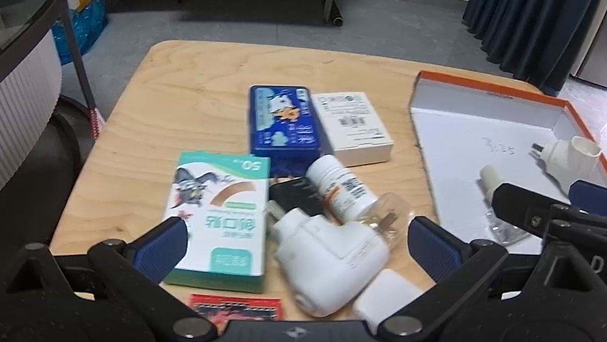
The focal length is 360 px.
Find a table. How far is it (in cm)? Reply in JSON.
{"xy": [204, 70], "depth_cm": 40.5}
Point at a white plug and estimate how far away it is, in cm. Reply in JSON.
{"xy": [329, 258], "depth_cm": 20.1}
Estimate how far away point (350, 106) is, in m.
0.34
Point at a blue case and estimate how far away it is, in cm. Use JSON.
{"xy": [284, 121], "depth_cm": 30.7}
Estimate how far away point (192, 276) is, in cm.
21.0
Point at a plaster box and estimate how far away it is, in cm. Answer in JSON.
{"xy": [219, 219], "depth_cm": 23.1}
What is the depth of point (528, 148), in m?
0.36
